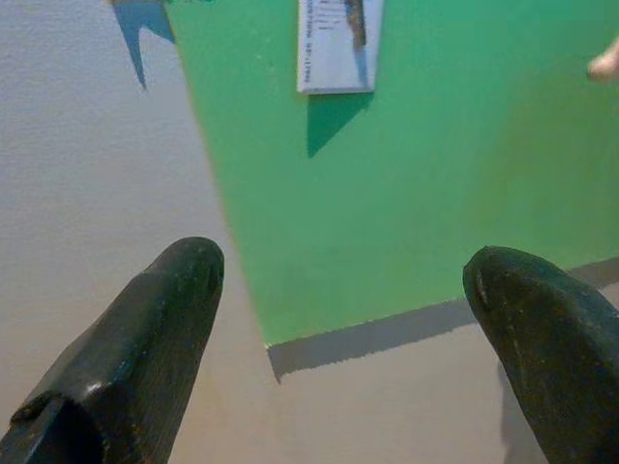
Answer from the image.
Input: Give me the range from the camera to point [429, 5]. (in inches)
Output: ~9.2 inches
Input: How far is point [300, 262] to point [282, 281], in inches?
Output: ~0.8 inches
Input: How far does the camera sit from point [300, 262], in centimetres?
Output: ~30.0 centimetres
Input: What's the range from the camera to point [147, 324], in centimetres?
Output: ~6.6 centimetres
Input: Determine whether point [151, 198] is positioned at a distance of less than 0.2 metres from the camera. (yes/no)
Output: no
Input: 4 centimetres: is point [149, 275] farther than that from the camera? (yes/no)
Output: yes
